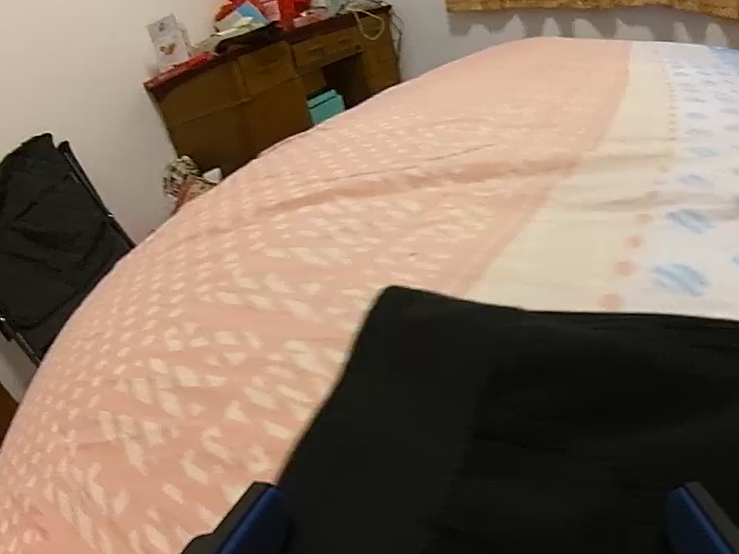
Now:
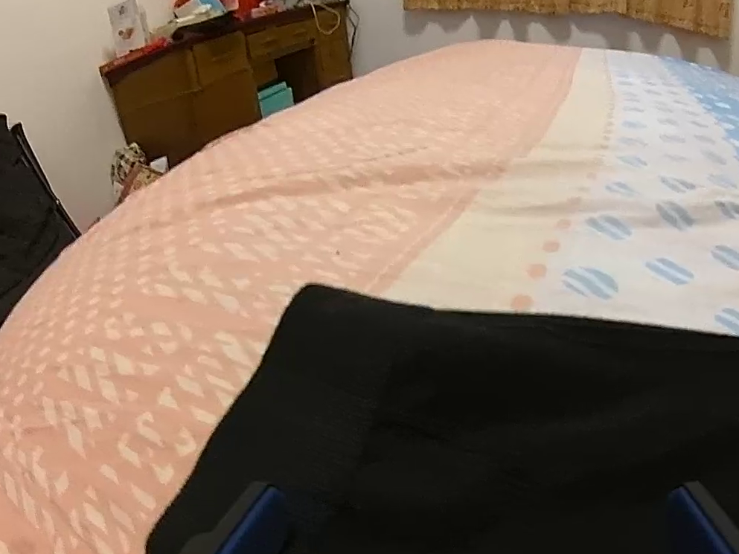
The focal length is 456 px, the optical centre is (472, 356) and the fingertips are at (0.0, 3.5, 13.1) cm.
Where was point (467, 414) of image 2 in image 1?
[573, 428]
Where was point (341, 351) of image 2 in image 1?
[431, 360]
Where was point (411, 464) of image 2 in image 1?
[517, 486]
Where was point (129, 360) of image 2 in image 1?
[192, 371]
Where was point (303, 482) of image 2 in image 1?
[403, 503]
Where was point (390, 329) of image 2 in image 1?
[488, 332]
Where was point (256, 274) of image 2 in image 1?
[327, 279]
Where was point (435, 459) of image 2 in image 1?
[542, 480]
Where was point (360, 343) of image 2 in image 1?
[452, 352]
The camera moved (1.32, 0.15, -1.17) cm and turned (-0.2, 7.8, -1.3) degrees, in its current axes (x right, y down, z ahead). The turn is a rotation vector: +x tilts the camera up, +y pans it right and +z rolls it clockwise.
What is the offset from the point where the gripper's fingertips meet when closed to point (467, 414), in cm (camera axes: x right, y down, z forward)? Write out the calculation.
Same point in image 1: (573, 428)
Lens distortion: small
Corrected for the turn = (573, 428) rotated by (0.2, -7.8, 1.3) degrees = (508, 426)
Disparity in x = 508 - 467 = 41 px
Pixels from centre = 508 - 472 = 36 px
Depth = (focal length * move right - pixels from centre * move ahead) / disparity = (456 * 1.32 - 36 * (-1.17)) / 41 = (601.92 - (-42.12)) / 41 = 644.04 / 41 = 15.7 cm
Right of the camera = (x - centre x) * depth / focal length = (467 - 472) * 15.7 / 456 = -0.2 cm
Down from the camera = (y - centre y) * depth / focal length = (414 - 356) * 15.7 / 456 = 2.0 cm
From the fingertips = (right, down, depth) - fingertips = (-0.2, 2.0, 15.7) - (0.0, 3.5, 13.1) = (-0.2, -1.5, 2.6) cm
Between the fingers? no
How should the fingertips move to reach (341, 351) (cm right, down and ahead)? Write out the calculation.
Same point in image 1: (431, 360)
Lens distortion: too large to triangulate
Depth by eye ~ 15.8 cm
Right of the camera ~ -4.7 cm
Down from the camera ~ -0.2 cm
From the fingertips = (right, down, depth) - fingertips = (-4.7, -0.2, 15.8) - (0.0, 3.5, 13.1) = (-4.7, -3.7, 2.7) cm
Between the fingers? no
